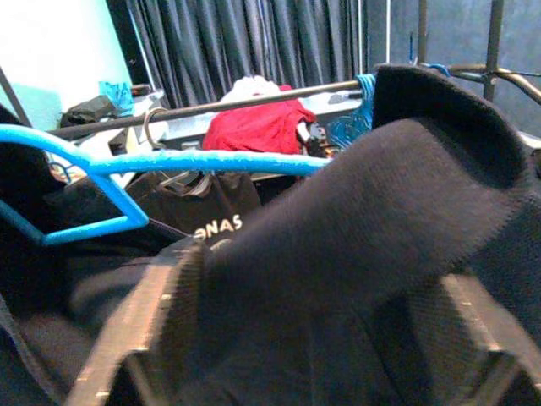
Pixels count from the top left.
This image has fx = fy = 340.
Question: Identify the one closer to the camera: the surface at (485, 225) or the surface at (261, 274).
Answer: The surface at (485, 225).

Question: Identify the one closer to the camera: the surface at (186, 256) or the surface at (487, 329).
Answer: The surface at (487, 329).

Question: In this picture, how far from the camera is the surface at (428, 352)? Use cm.
Answer: 8.1 cm.

Question: From this vantage point, how far off is the surface at (417, 327)? Use cm.
Answer: 8.3 cm.

